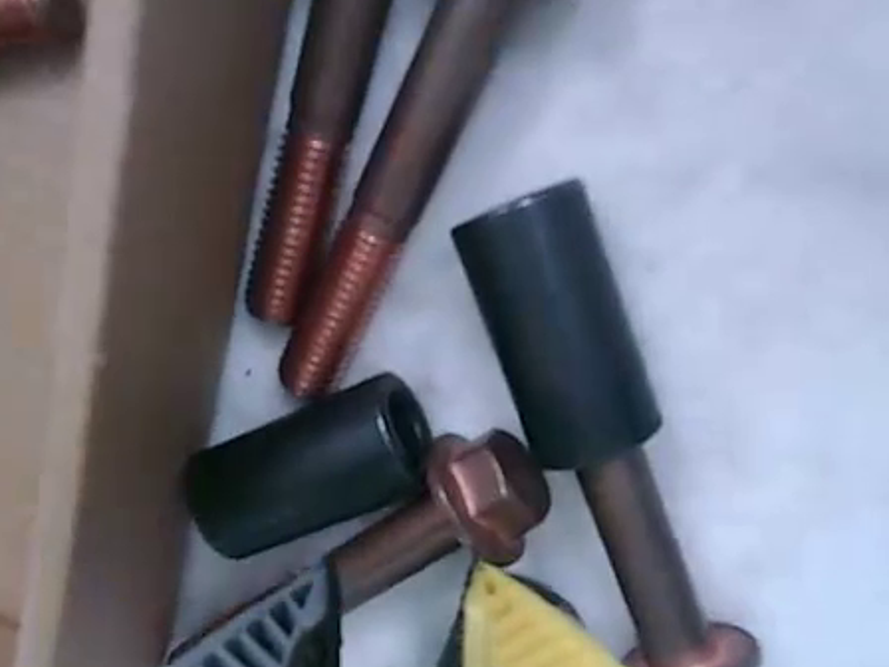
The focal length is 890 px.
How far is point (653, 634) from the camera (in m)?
0.13
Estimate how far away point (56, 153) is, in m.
0.14
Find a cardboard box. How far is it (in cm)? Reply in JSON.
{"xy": [126, 304], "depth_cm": 11.1}
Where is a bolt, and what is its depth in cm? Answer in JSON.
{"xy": [481, 497], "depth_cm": 12.8}
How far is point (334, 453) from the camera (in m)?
0.13
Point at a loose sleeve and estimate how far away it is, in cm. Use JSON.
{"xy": [304, 467], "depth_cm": 13.6}
